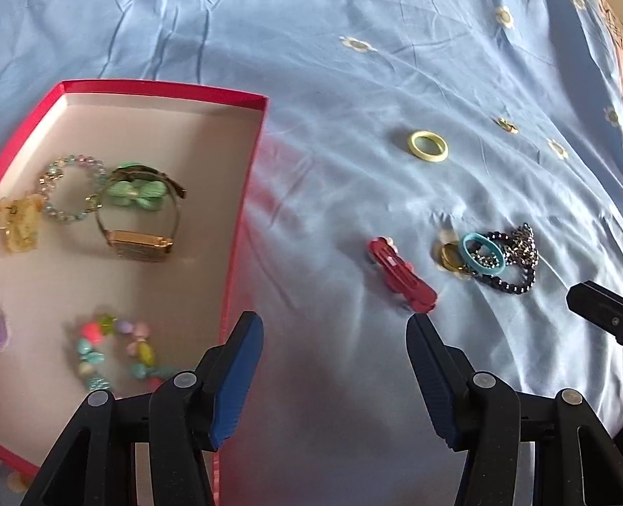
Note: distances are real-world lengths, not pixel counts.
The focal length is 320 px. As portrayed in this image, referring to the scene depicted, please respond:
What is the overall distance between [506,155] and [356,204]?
0.189 meters

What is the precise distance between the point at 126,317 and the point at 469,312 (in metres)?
0.213

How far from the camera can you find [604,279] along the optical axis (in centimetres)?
22.2

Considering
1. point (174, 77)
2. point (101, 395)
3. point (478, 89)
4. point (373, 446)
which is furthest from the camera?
point (478, 89)

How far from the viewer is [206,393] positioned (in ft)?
0.244

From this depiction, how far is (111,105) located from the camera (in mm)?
221

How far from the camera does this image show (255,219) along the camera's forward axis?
0.206m

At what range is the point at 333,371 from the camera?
0.158m

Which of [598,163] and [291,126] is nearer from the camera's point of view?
[291,126]

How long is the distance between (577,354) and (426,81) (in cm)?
34.0

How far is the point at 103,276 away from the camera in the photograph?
162 mm

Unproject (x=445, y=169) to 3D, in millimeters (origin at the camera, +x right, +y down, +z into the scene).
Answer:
(121, -76, 262)

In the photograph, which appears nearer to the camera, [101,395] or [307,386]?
[101,395]

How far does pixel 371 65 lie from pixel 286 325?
0.314m

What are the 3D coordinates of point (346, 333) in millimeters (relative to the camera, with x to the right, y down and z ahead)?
(19, 45, 171)

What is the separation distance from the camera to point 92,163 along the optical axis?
0.194m

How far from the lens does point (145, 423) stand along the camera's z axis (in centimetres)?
6.7

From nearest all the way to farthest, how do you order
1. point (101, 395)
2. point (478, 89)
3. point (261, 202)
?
1. point (101, 395)
2. point (261, 202)
3. point (478, 89)

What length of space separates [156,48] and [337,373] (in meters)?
0.408

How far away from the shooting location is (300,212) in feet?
0.704

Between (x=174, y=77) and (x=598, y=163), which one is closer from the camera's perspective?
(x=174, y=77)

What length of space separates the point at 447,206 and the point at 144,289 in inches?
9.09

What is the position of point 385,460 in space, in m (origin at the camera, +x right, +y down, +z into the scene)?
(0.035, 0.106, 0.133)
